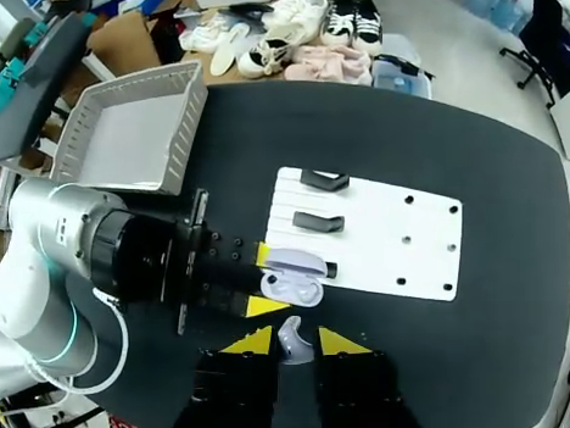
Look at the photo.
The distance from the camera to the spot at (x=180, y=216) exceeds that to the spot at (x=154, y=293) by 209 mm.
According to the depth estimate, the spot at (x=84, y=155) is 462 mm from the camera.
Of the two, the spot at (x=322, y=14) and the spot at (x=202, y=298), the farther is the spot at (x=322, y=14).
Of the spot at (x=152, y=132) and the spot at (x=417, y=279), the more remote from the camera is the spot at (x=152, y=132).
